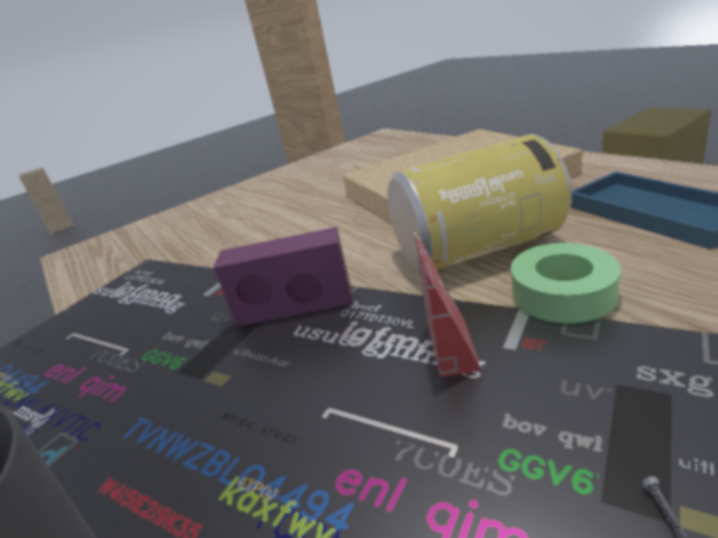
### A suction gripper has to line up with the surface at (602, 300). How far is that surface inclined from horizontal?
90 degrees

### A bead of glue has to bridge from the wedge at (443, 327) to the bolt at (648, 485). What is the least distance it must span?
3.4 in

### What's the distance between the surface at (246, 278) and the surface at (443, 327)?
5.8 in

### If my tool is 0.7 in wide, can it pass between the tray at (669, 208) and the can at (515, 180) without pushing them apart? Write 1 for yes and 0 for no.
1

